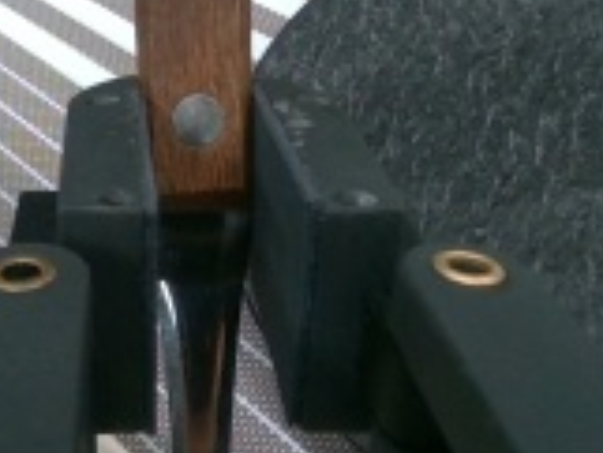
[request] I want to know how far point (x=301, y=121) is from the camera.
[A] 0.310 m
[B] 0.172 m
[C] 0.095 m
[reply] C
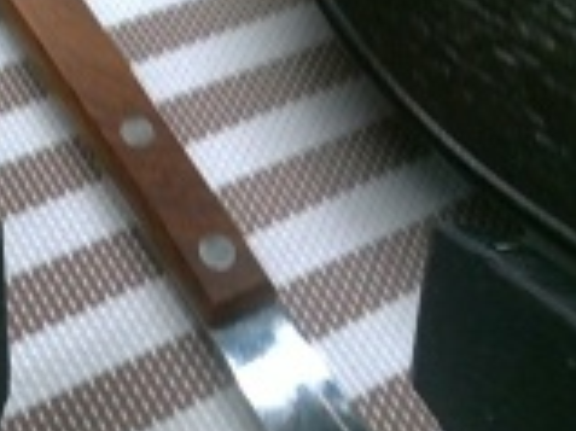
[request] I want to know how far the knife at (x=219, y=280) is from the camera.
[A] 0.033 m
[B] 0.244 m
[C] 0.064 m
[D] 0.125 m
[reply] D
